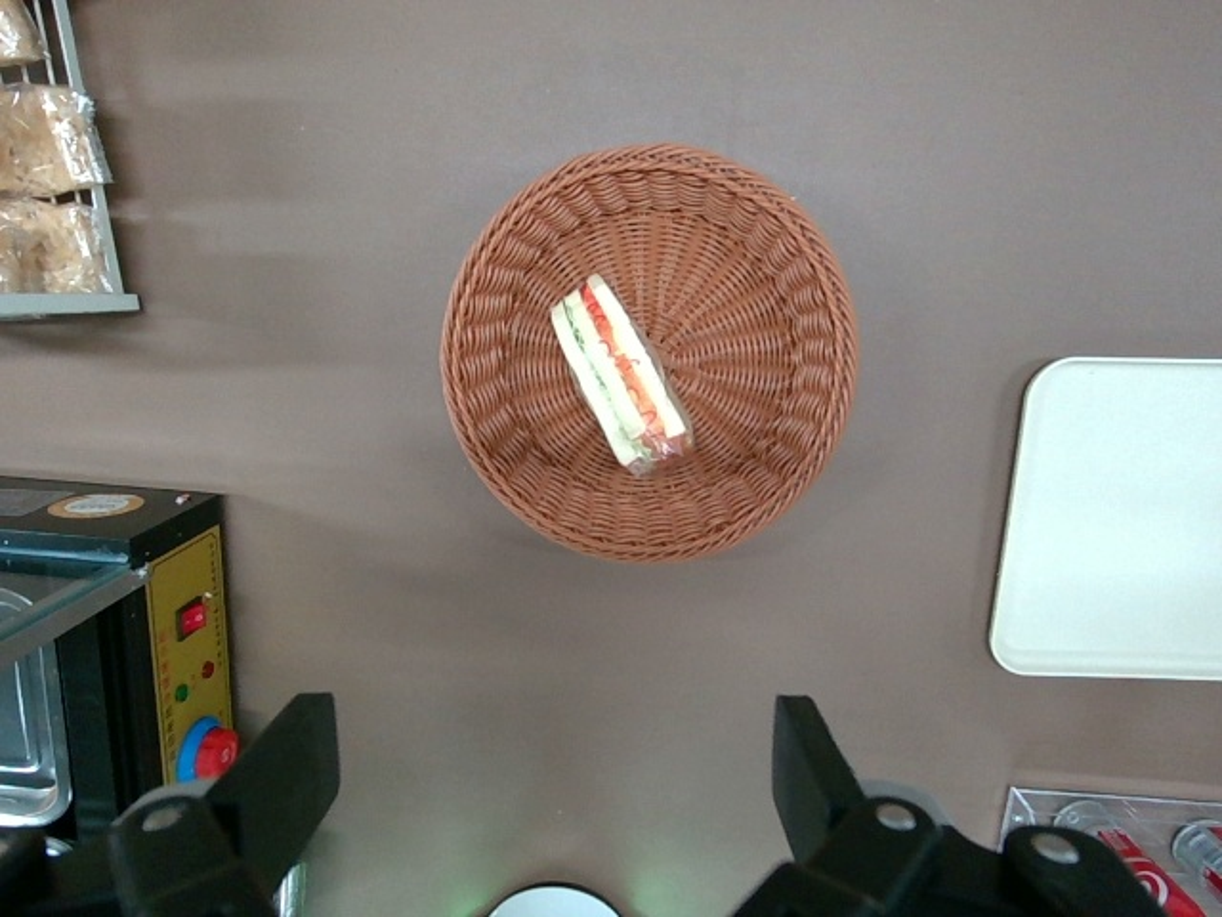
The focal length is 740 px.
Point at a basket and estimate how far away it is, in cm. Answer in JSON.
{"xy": [764, 251], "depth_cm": 52.8}
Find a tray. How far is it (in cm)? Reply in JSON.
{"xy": [1117, 516], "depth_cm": 58.8}
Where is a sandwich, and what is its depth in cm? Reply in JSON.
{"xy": [619, 377], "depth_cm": 48.1}
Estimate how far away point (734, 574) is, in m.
0.615
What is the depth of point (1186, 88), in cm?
51.6
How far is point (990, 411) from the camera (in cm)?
57.5
